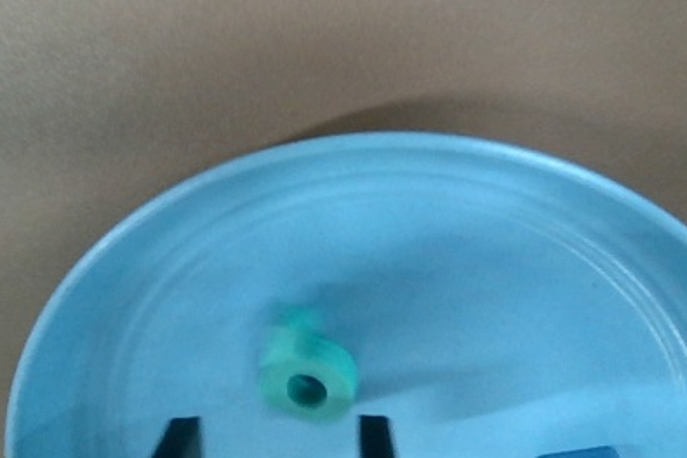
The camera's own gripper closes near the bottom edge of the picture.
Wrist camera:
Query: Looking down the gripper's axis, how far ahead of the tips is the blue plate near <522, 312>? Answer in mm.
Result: 7 millimetres
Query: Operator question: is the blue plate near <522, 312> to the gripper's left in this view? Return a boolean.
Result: false
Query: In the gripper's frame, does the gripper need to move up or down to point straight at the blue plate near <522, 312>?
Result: up
